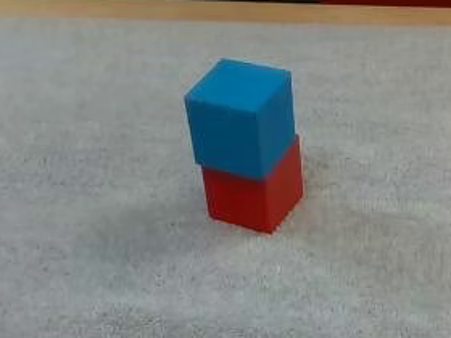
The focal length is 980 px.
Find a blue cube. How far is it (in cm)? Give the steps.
Location: (240, 103)
Endpoints: (230, 173), (249, 64)
Apparent size = √((249 - 230)² + (173 - 64)²) = 111 px
Real size ≈ 5.5 cm
Depth = focal length × real size / apparent size = 980 × 5.5 / 111 = 48.6 cm
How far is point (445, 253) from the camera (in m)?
0.498
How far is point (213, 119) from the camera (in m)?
0.476
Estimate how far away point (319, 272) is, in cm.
49.3
